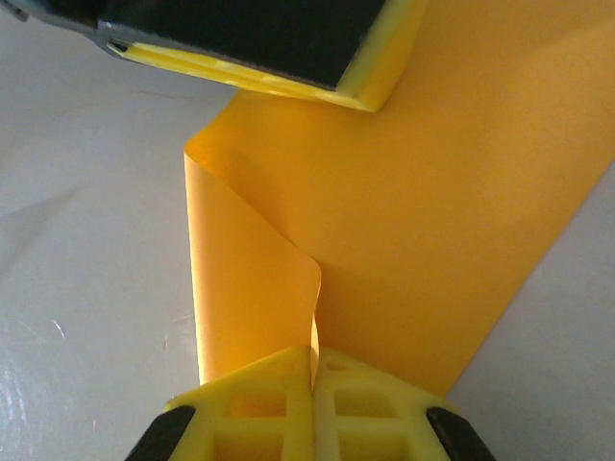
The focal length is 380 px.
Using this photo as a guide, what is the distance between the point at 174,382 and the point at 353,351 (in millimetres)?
55

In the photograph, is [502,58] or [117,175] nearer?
[502,58]

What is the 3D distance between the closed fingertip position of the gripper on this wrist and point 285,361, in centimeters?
1.4

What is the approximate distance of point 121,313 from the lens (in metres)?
0.122

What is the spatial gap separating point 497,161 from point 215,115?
0.281 ft

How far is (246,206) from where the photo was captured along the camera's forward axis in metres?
0.112

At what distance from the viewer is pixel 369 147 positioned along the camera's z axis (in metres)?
0.104

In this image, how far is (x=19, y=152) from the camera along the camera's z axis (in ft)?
0.511

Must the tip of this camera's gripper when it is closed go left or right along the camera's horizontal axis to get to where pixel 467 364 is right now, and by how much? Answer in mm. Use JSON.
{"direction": "right", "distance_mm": 36}

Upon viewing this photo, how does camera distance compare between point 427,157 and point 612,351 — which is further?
point 427,157

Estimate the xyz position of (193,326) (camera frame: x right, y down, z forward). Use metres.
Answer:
(-0.033, 0.028, 0.112)

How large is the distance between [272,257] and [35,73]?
0.471 feet

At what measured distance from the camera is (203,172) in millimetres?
119

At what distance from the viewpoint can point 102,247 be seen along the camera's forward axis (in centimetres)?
13.0

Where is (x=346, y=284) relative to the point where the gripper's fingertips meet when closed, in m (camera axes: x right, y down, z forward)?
(0.009, -0.020, 0.004)

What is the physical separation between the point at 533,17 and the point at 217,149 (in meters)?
0.094

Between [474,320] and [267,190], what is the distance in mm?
65

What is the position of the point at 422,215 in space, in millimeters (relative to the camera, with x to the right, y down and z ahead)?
(30, -4, 96)

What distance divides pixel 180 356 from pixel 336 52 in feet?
0.307

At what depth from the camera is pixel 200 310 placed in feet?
0.360

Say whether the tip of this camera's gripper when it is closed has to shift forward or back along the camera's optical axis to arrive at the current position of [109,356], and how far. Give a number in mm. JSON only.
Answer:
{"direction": "forward", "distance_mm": 27}

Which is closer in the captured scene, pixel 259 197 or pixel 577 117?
pixel 577 117

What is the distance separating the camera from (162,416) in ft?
0.200

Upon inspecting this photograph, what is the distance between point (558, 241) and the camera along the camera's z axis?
85 millimetres

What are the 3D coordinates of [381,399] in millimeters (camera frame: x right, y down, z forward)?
(14, 32, 70)

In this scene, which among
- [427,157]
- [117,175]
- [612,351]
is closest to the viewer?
[612,351]

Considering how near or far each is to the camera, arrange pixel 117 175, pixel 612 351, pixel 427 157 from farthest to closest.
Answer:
pixel 117 175
pixel 427 157
pixel 612 351
